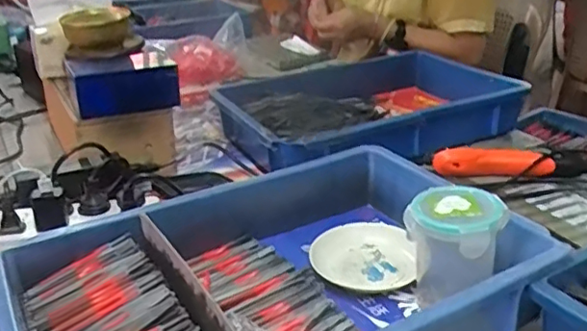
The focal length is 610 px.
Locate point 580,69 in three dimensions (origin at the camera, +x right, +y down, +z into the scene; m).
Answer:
(0.981, -0.327, 2.079)

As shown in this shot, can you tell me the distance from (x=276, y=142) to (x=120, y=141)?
0.650 feet

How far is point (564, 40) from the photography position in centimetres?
213.7

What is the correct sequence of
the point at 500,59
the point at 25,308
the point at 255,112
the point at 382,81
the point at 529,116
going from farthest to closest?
1. the point at 500,59
2. the point at 529,116
3. the point at 382,81
4. the point at 255,112
5. the point at 25,308

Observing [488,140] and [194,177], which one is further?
[488,140]

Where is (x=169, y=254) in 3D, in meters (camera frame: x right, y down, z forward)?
(-0.111, 0.080, 0.545)

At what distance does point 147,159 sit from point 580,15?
1721 mm

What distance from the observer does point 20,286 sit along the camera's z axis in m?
0.550

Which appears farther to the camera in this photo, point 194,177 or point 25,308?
point 194,177

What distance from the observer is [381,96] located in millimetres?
1102

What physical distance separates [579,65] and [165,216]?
6.169 ft

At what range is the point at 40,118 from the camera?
106.1cm

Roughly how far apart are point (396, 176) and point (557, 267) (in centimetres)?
24.8

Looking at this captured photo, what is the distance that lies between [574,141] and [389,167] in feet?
2.341

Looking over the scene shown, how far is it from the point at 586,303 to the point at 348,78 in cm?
66.2

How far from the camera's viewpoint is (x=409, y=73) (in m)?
1.159

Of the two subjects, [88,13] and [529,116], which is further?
[529,116]

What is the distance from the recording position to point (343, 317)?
506 mm

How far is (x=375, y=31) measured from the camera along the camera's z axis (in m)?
1.254

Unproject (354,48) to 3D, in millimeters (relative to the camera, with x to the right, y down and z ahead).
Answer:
(146, -279, 1452)

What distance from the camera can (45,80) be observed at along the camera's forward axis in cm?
96.7

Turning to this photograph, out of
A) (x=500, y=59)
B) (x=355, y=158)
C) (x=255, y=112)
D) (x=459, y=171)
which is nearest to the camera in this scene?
(x=355, y=158)

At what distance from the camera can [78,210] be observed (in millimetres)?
695
